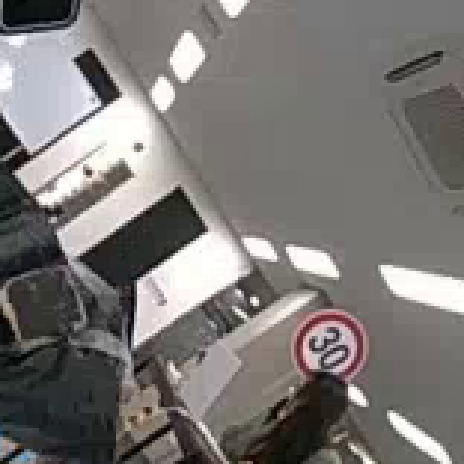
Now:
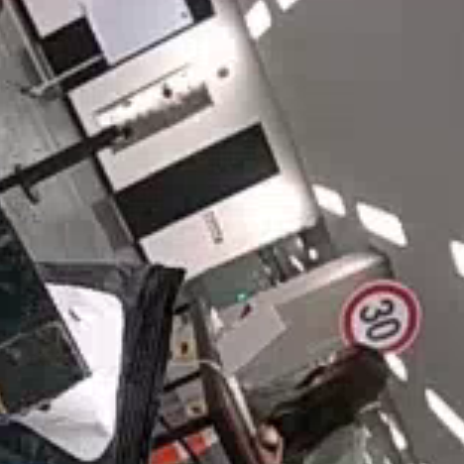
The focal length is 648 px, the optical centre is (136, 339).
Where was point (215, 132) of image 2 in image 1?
[141, 202]
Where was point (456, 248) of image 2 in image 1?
[385, 271]
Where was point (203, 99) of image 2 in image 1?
[124, 173]
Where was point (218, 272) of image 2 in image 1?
[167, 333]
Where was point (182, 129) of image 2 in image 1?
[110, 203]
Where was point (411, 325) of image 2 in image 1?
[360, 348]
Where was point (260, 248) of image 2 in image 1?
[203, 303]
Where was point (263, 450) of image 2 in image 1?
out of view
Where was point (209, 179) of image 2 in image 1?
[143, 247]
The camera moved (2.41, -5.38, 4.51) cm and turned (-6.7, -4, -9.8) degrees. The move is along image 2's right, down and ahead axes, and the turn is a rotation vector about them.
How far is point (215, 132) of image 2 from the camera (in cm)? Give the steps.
Same point in image 1: (141, 202)
Lens distortion: small
Without the rotation = (141, 202) rotated by (6.7, 4, 9.8) degrees = (218, 127)
Disparity in y = 127 - 132 = -5 px, too small to triangulate
Estimated depth: about 687.7 cm
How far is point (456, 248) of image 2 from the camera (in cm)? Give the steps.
Same point in image 1: (385, 271)
Lens distortion: small
Without the rotation = (385, 271) rotated by (6.7, 4, 9.8) degrees = (458, 240)
Disparity in y = 240 - 248 = -8 px, too small to triangulate
Estimated depth: about 444.3 cm
